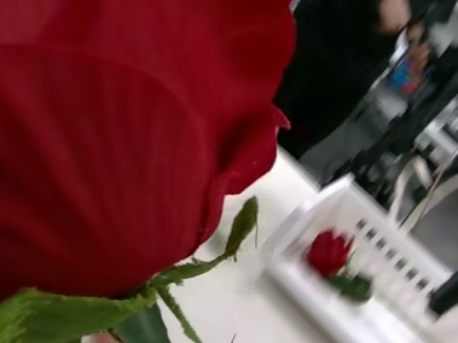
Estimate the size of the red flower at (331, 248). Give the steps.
Real size ≈ 7.4 cm
Endpoints: (317, 271), (341, 234)
Size in the image = √((341 - 317)² + (271 - 234)²) = 44 px
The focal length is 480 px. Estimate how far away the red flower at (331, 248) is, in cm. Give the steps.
Distance = focal length · real size / size in the image = 480 · 7.4 / 44 = 80.7 cm
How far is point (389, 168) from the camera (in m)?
1.208
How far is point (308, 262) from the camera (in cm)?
78.2
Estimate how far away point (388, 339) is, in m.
0.769
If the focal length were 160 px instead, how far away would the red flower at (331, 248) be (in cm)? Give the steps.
Distance = focal length · real size / size in the image = 160 · 7.4 / 44 = 26.9 cm
